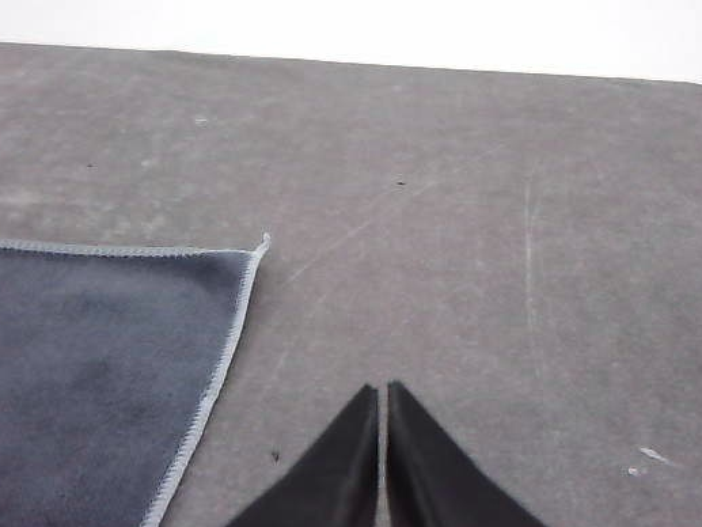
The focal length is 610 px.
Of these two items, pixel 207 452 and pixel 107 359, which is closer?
pixel 207 452

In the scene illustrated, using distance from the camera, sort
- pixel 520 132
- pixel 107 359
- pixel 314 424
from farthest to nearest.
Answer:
1. pixel 520 132
2. pixel 107 359
3. pixel 314 424

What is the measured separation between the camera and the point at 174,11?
67.0cm

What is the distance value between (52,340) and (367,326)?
0.498 ft

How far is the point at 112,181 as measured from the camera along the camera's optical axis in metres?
0.438

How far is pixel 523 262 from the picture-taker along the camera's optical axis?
37.0cm

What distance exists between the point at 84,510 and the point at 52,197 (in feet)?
0.821

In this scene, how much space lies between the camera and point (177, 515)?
0.229 m

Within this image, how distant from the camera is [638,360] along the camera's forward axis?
302 mm

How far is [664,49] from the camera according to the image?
662mm

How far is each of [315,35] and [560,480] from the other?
1.842ft

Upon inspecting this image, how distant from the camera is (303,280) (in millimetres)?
349

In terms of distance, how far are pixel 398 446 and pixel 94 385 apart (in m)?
0.219

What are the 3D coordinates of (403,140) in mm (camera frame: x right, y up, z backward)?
(45, 104, -517)

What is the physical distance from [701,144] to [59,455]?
1.785 feet

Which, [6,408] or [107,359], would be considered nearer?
[6,408]

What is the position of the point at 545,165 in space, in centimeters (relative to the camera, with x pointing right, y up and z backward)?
(15.7, 8.0, -48.8)

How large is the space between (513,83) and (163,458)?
21.64 inches

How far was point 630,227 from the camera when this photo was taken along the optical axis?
0.411m

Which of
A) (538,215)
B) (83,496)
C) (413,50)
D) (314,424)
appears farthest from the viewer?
(413,50)

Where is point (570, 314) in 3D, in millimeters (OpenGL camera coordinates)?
(120, -28, -331)

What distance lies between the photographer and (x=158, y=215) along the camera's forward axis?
15.84 inches

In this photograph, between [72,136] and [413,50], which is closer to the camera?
[72,136]
